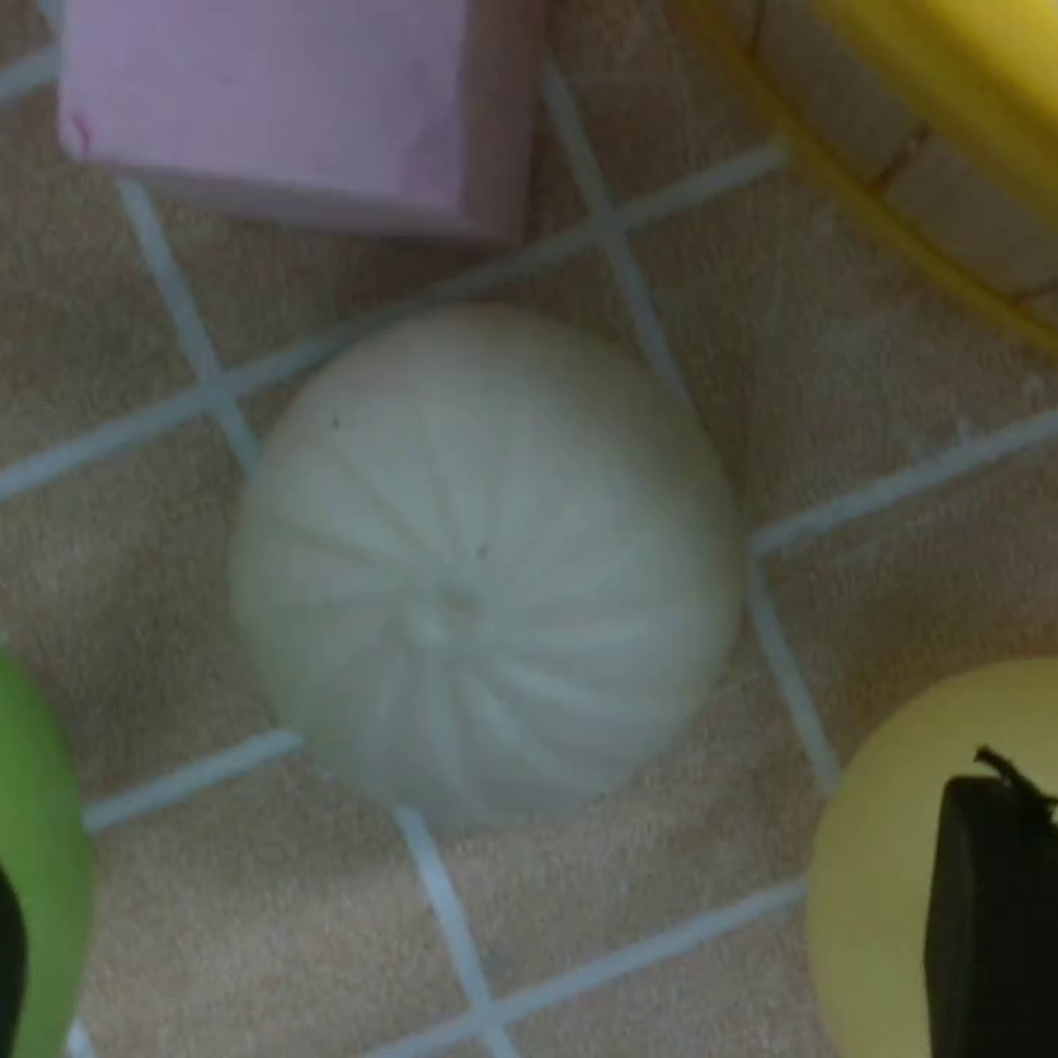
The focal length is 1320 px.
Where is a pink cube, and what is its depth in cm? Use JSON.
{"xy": [300, 112], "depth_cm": 11.5}
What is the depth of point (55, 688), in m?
0.156
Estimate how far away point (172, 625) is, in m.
0.155
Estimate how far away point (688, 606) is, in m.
0.123
